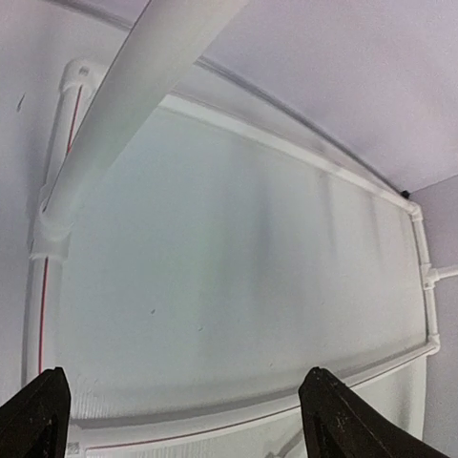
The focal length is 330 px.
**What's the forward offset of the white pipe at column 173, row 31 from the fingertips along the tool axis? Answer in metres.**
Approx. 0.044 m.

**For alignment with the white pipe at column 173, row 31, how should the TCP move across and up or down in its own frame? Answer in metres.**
Left: 0.006 m, then up: 0.103 m.

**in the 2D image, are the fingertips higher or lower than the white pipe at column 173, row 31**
Lower.

